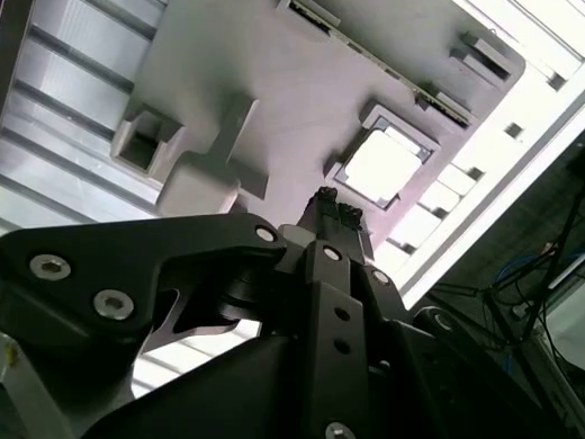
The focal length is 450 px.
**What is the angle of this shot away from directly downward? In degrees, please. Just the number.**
28

